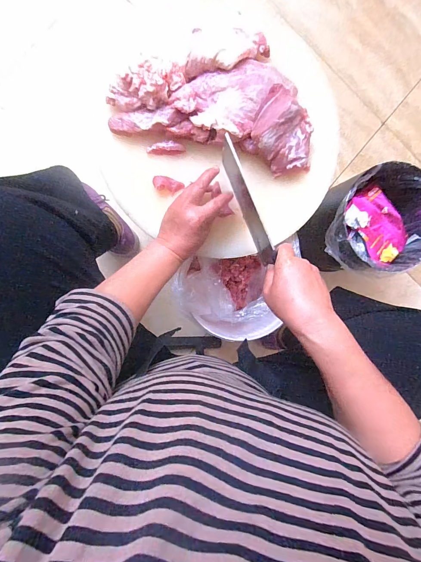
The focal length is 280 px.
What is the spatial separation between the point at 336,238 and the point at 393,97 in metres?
0.561

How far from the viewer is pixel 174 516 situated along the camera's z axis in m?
0.155

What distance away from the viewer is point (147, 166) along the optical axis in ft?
1.503

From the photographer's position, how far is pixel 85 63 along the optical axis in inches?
28.57

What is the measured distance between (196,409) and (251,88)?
18.15 inches

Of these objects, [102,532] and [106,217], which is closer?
[102,532]

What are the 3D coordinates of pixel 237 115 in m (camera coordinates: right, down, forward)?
(0.042, -0.255, 0.438)

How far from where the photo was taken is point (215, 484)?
0.589ft

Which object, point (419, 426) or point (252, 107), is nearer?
point (419, 426)

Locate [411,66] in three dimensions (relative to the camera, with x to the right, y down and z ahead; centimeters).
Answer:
(57.4, -61.4, 81.0)

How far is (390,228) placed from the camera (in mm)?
602

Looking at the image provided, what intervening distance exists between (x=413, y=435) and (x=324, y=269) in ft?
1.521

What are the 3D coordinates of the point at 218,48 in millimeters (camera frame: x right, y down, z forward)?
(12, -341, 417)

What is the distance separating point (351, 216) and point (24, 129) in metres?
0.831

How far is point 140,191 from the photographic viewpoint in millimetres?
460

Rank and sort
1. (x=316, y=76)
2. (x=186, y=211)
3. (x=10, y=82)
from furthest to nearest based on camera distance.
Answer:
1. (x=316, y=76)
2. (x=10, y=82)
3. (x=186, y=211)

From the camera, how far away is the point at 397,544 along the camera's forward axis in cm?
18.5

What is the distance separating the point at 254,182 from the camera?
1.608 feet

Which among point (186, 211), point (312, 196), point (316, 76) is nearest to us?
point (186, 211)

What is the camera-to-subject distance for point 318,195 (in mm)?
490

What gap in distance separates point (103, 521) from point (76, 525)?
0.013 metres

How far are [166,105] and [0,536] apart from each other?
0.489 metres
